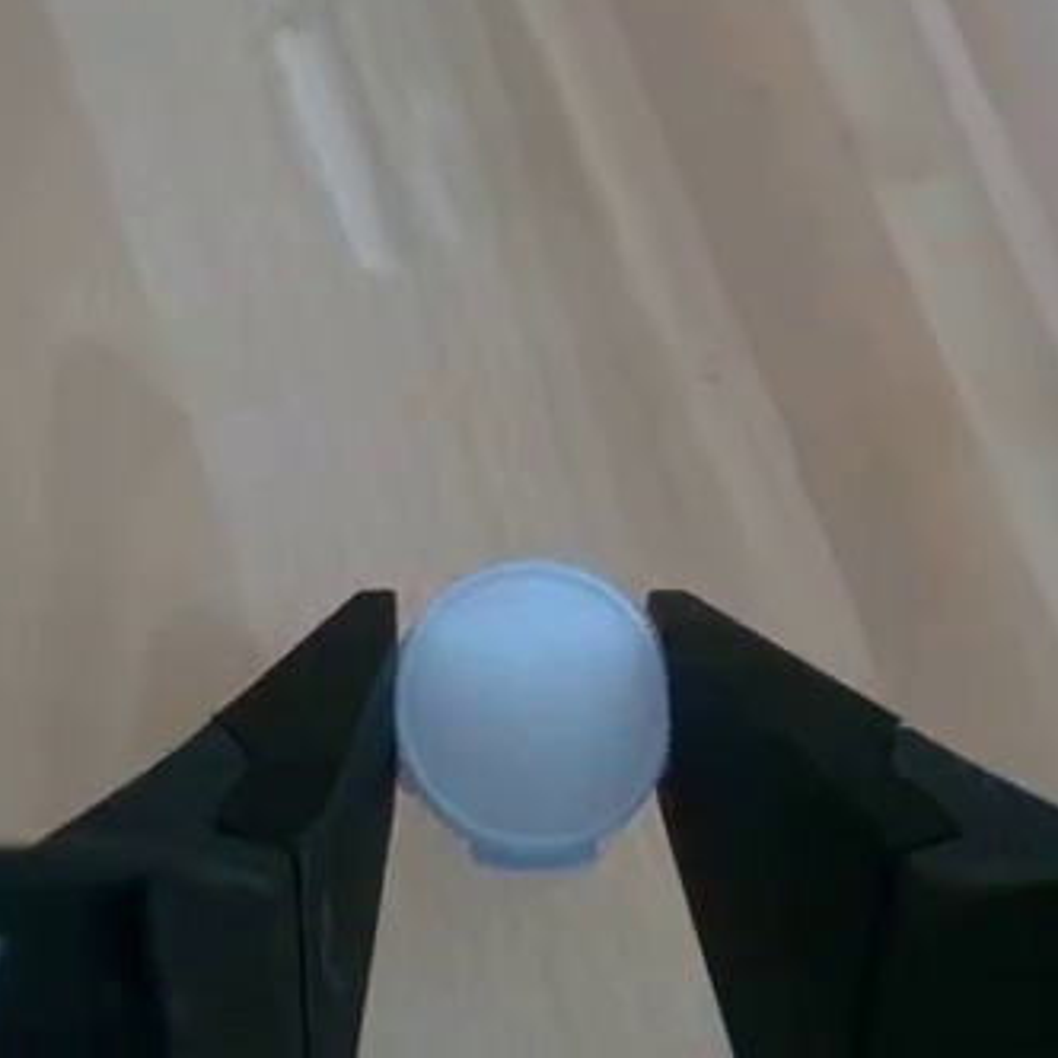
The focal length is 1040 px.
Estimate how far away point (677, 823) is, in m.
0.094
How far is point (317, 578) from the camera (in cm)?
16.7
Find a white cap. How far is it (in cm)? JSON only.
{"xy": [530, 654], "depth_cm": 9.6}
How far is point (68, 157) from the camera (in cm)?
17.7
